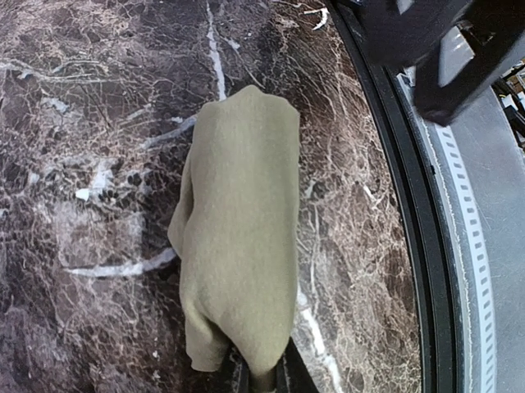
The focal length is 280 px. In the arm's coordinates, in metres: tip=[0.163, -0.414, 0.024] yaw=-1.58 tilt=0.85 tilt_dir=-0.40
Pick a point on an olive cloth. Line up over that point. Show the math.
Olive cloth: at (232, 235)
Spot straight below the gripper: (247, 340)
Gap right in the image ≈ -0.019 m
Gap up in the image ≈ 0.036 m
Image right, in the arm's axes = (cos(yaw), sin(yaw)) = (cos(-1.58), sin(-1.58)) = (-0.009, -1.000)
Image up, in the arm's axes = (-sin(yaw), cos(yaw)) = (1.000, -0.009)
Move = gap right * image right + gap up * image up = -0.019 * (-0.009, -1.000) + 0.036 * (1.000, -0.009) = (0.036, 0.019) m
Target = tip + move = (0.163, -0.414) + (0.036, 0.019) = (0.199, -0.395) m
Length of the move = sqrt(0.036^2 + 0.019^2) = 0.041 m
Lined up to begin with (within 0.02 m)? 0.041 >= 0.02, so no
